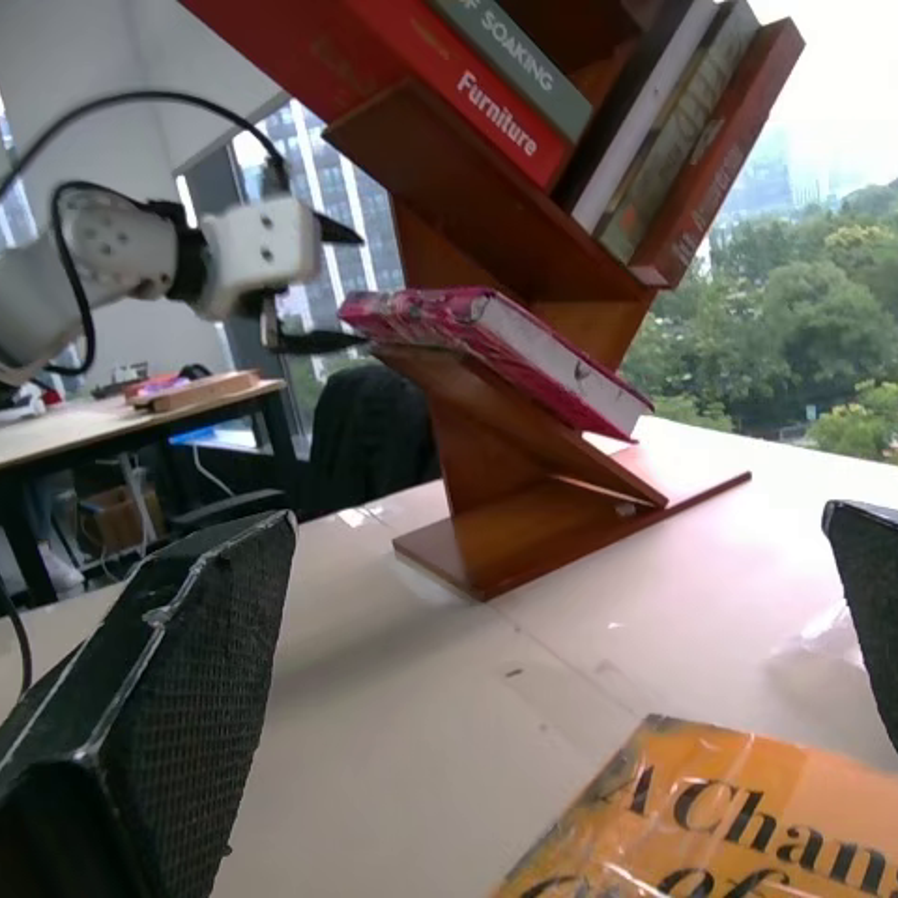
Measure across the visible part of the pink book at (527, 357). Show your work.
True size ≈ 22.0 cm
Edges: (369, 292), (654, 410)
Size in pixels = √((654 - 369)² + (410 - 292)²) = 308 px
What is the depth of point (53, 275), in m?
0.405
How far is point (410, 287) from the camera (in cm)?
63.0
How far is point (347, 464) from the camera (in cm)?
102.9
